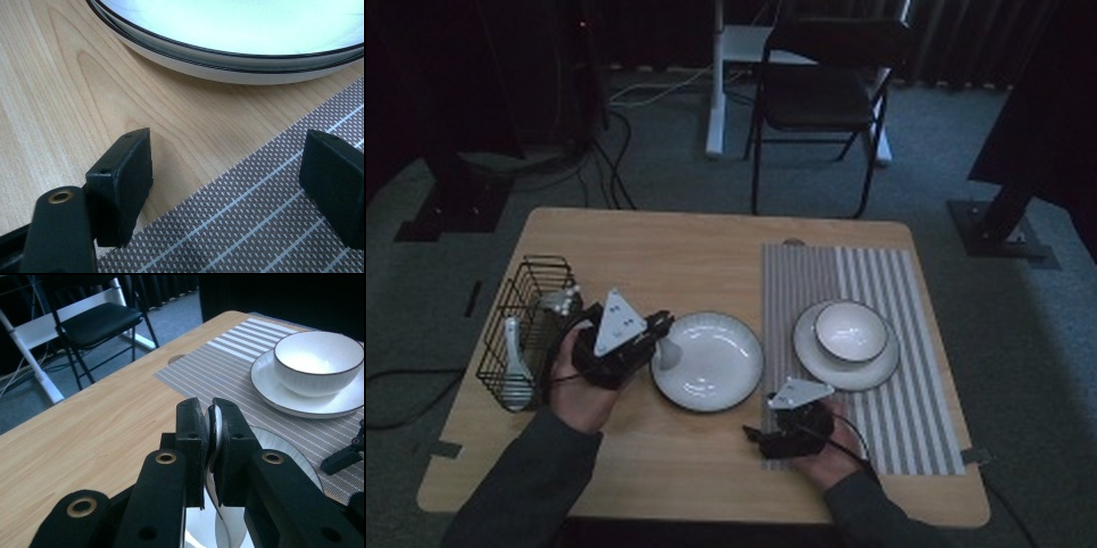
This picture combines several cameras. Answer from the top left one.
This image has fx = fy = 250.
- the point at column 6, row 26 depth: 16 cm.
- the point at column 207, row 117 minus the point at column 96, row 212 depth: 5 cm.
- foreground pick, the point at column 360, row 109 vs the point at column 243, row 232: The point at column 243, row 232.
